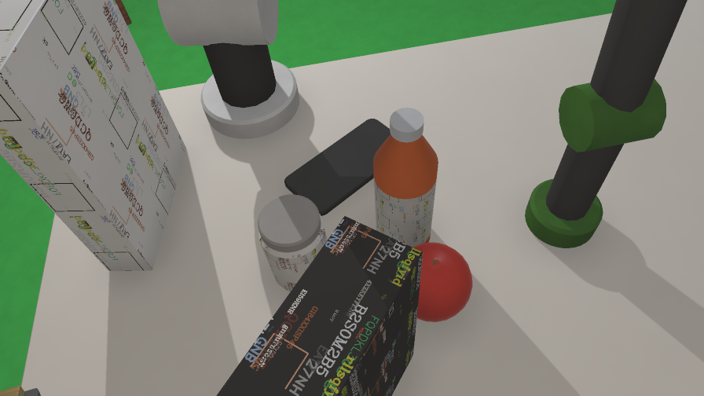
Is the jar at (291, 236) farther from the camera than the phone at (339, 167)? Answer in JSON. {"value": false}
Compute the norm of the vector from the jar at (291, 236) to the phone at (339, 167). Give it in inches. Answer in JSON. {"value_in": 7.4}
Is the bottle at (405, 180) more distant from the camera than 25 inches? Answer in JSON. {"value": false}
